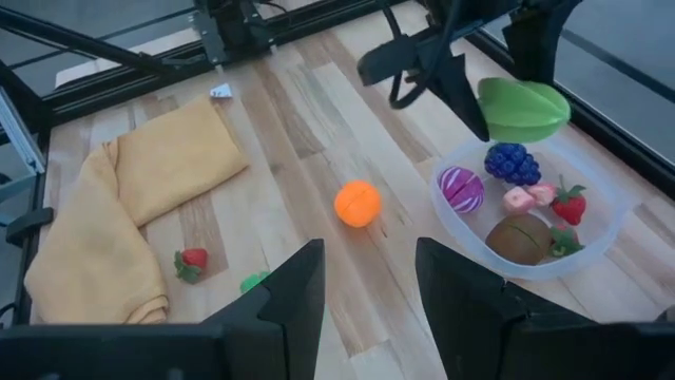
**Question:** Teleop here, how wide is the strawberry at x=191, y=260 so I can set the jaws? I need it in cm.
**Answer:** 3.3 cm

**Question:** Find the true width of the smooth orange toy fruit at x=357, y=205. I need it in cm.
**Answer:** 5.2 cm

**Question:** What's the as-the-crow-flies distance from the strawberry at x=191, y=260 to the smooth orange toy fruit at x=357, y=205? I need it in cm.
**Answer:** 19.5 cm

